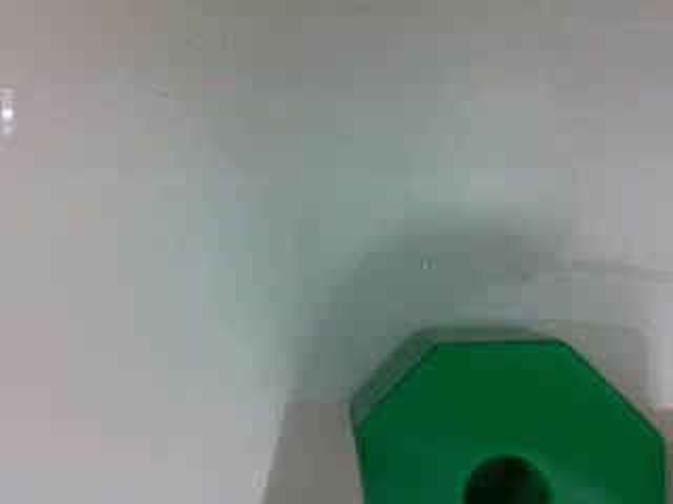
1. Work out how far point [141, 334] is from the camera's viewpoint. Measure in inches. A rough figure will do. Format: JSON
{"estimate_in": 6}
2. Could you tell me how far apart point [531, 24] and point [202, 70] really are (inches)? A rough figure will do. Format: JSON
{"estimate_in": 3}
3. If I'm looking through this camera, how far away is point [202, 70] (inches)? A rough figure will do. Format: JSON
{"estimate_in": 6}
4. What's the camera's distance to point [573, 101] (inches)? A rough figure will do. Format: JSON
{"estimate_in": 6}
